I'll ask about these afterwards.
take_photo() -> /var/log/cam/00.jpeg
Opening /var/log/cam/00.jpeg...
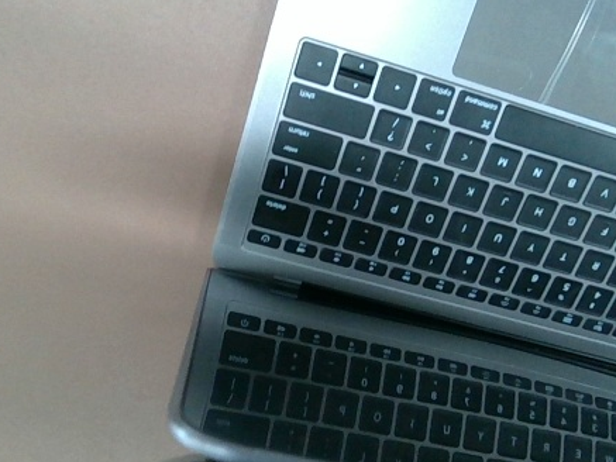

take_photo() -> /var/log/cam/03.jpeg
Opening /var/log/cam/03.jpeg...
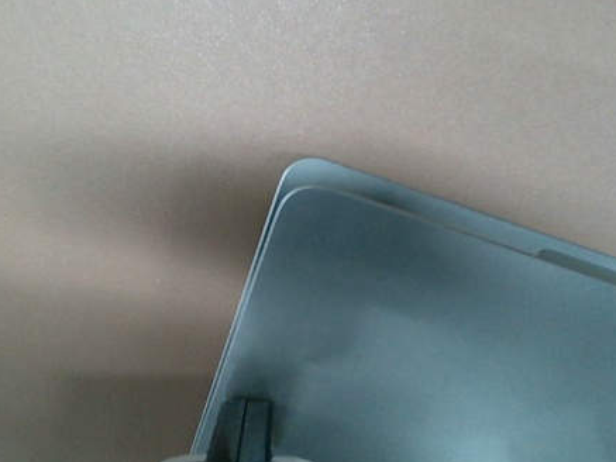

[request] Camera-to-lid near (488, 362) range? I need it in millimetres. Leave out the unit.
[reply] 185
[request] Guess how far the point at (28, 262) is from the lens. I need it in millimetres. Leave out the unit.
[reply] 175
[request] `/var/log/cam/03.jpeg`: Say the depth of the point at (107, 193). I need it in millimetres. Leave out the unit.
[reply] 171
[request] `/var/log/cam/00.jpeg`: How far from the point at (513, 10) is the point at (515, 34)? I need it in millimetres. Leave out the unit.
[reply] 10
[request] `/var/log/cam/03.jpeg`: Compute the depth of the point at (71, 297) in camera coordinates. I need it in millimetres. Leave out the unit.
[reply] 178
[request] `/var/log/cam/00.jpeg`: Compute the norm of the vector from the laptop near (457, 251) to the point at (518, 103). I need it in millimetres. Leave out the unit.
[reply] 77
